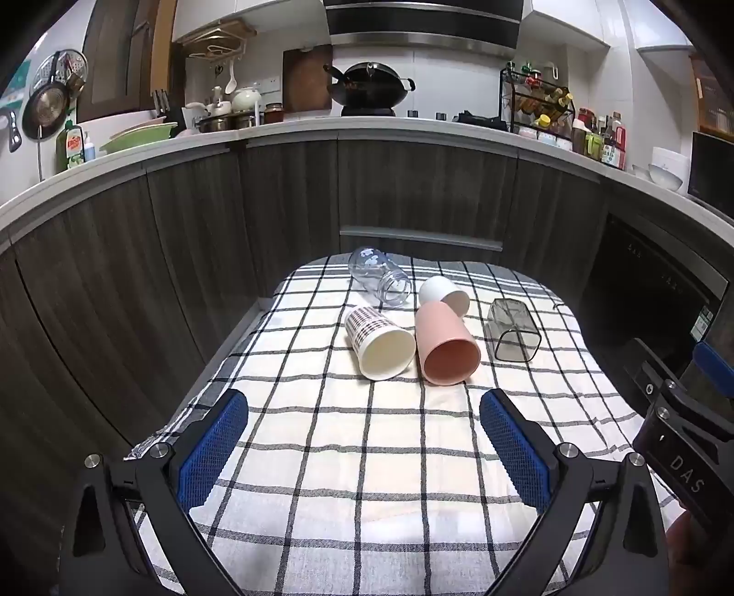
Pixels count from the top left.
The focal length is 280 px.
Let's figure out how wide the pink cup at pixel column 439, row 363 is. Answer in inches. About 2.7in.
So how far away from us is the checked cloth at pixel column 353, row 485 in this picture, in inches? That's 9.2in.
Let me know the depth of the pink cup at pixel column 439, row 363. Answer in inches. It's about 14.0in away.
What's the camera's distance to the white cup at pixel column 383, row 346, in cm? Approximately 33.0cm.
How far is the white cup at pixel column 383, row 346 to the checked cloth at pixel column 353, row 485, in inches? My estimate is 6.4in.
